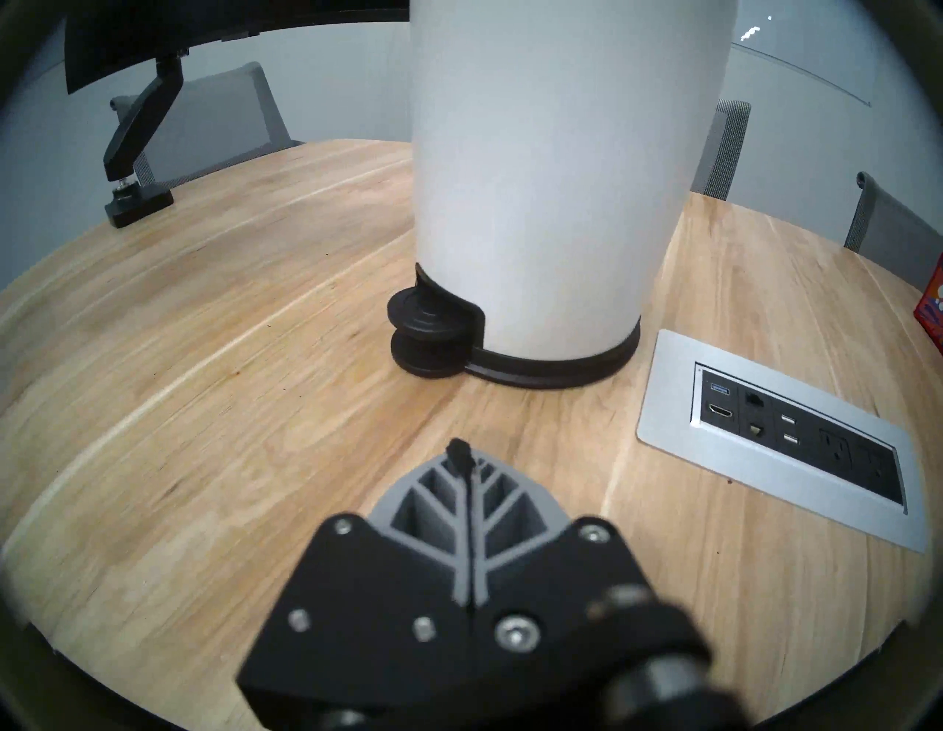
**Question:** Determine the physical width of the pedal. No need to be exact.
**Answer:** 64 mm

